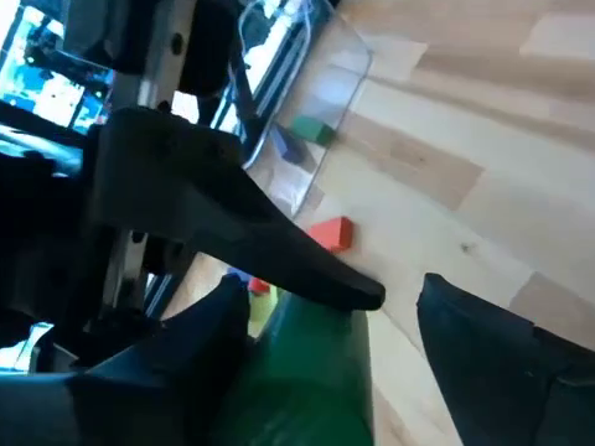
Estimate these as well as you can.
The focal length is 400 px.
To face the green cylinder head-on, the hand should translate 0.9 cm to the left and 0.4 cm down.
